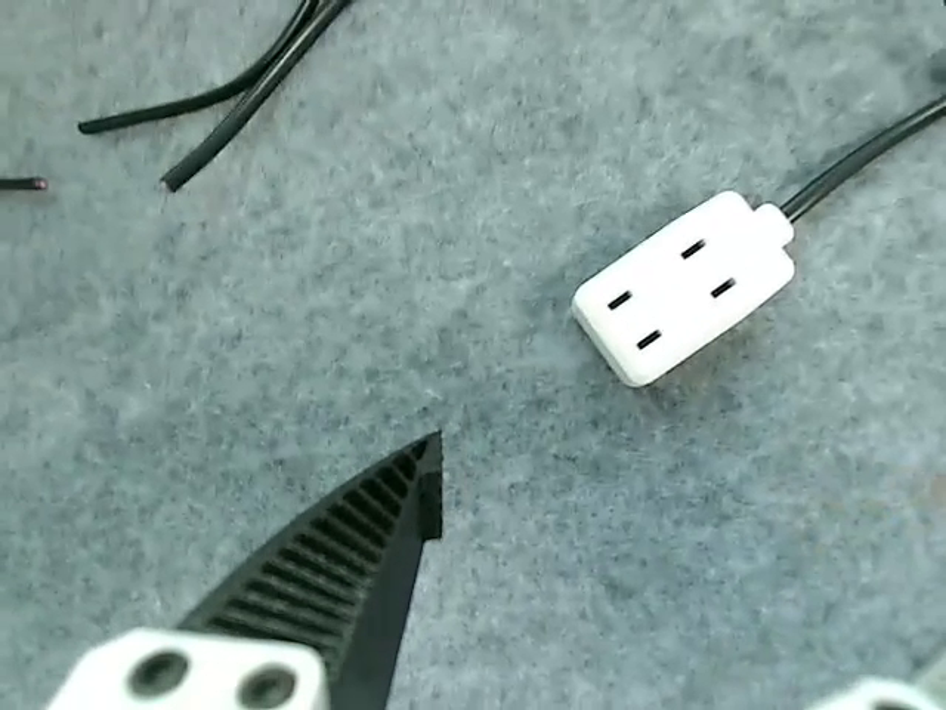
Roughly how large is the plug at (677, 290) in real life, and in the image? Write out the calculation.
True size: about 5.5 cm
Edge pixels: (597, 346), (784, 217)
Size in pixels = sqrt((784 - 597)^2 + (346 - 217)^2) = 227 px
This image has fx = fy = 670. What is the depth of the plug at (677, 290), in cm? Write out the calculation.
Distance from the camera = focal length * true size / size in pixels = 670 * 5.5 / 227 = 16.2 cm
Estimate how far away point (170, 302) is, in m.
0.20
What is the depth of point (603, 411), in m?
0.18
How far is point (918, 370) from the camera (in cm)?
16.9
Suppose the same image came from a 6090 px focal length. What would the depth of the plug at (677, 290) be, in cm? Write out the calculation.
Distance from the camera = focal length * true size / size in pixels = 6090 * 5.5 / 227 = 147.6 cm
